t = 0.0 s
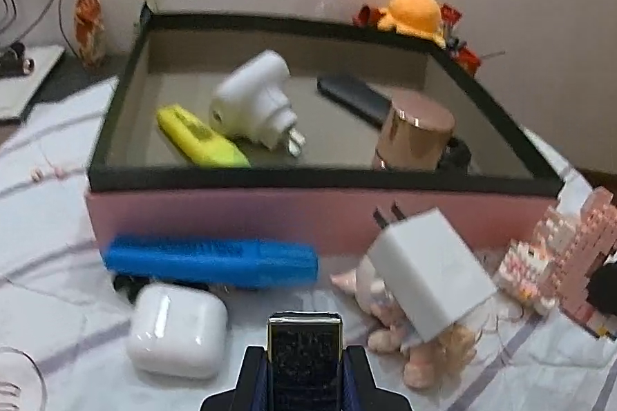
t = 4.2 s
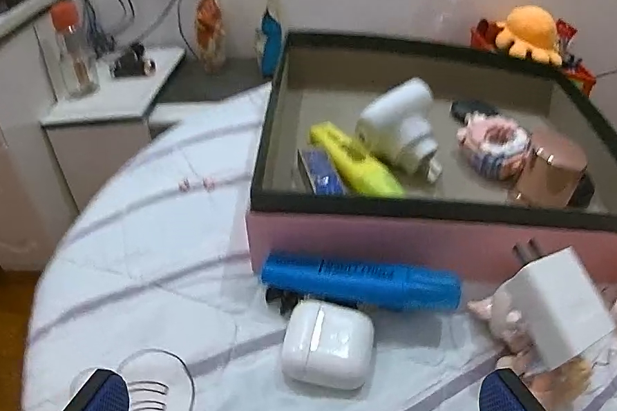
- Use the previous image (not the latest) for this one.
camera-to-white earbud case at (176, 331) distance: 17.5cm
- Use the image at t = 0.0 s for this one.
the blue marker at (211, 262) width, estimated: 2.2cm
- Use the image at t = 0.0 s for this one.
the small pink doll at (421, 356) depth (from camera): 19.4cm
